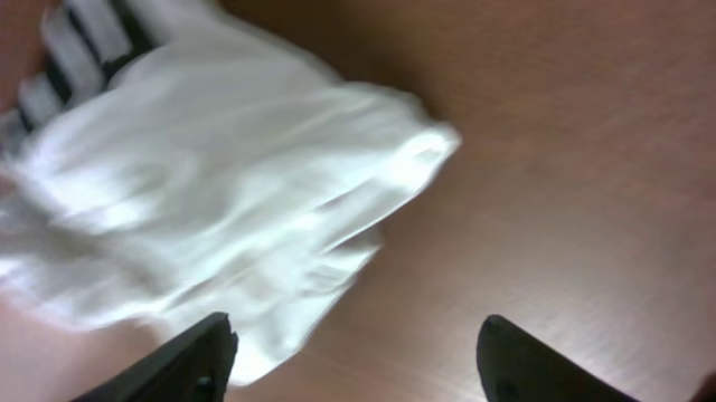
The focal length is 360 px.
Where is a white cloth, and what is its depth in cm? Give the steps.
Pixel: (215, 180)
Edge pixels: (90, 100), (341, 294)
Apparent size = √((341 - 90)² + (294 - 100)²) = 317 px
Actual size ≈ 17.2 cm
Distance = focal length · actual size / apparent size = 360 · 17.2 / 317 = 19.5 cm
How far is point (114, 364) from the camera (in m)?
0.31
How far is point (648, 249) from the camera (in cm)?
18.7
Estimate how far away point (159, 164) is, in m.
0.18
